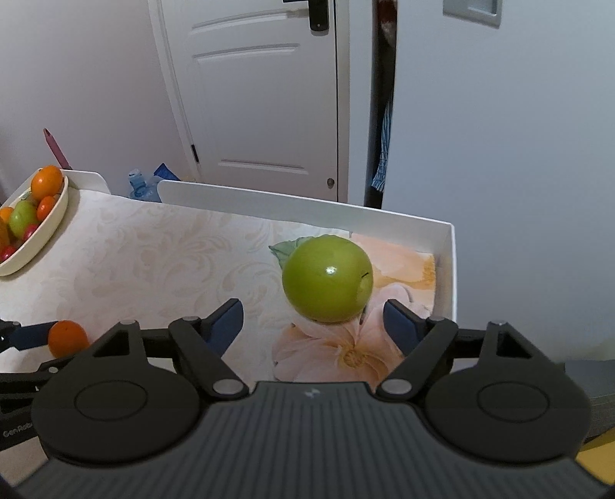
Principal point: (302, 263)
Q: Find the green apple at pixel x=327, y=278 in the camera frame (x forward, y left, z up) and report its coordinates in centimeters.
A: (15.2, -0.9, -2.2)
